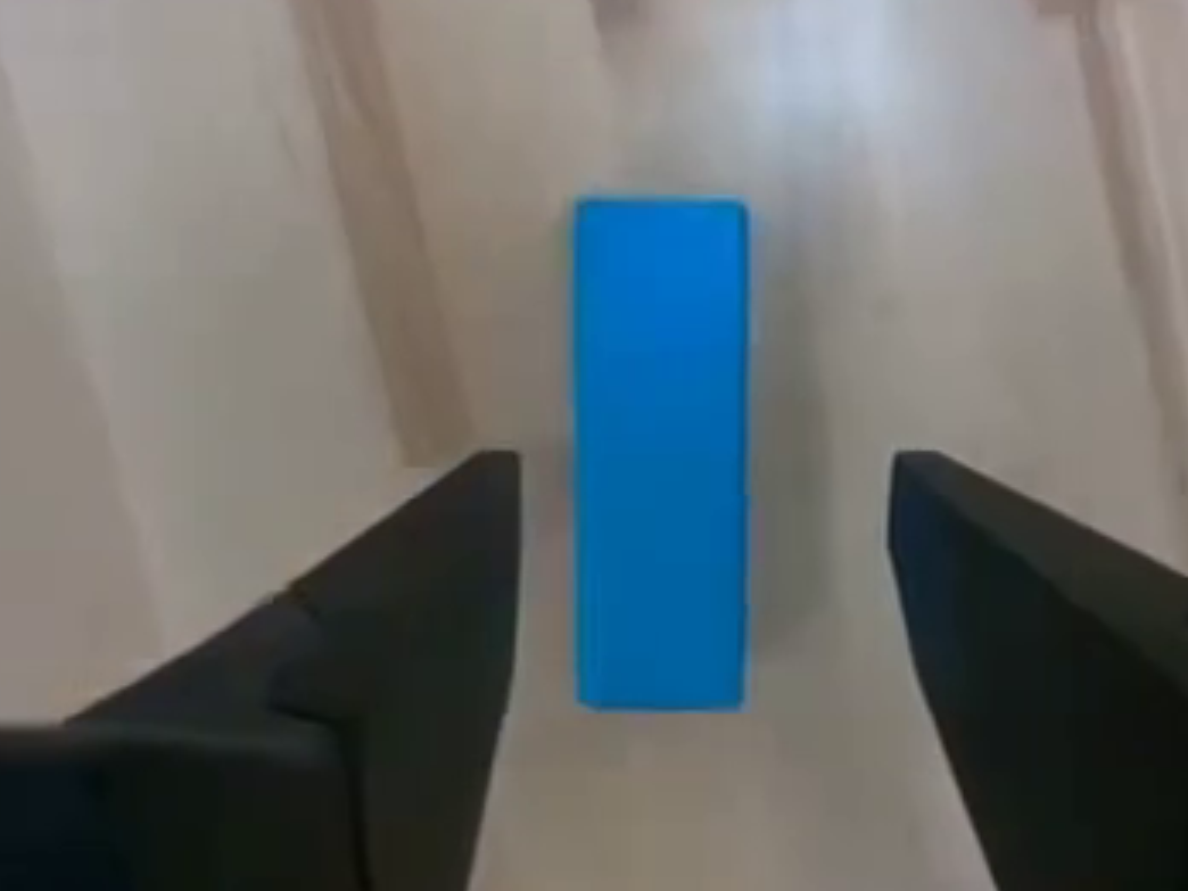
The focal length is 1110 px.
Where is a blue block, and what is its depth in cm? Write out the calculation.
Pixel: (657, 250)
Edge pixels: (660, 199), (660, 708)
Size in the image = 708 - 199 = 509 px
Real size ≈ 7.2 cm
Depth = focal length * real size / size in the image = 1110 * 7.2 / 509 = 15.7 cm
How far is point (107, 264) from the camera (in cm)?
16.8
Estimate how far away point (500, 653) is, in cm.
9.8
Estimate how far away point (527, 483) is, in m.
0.174
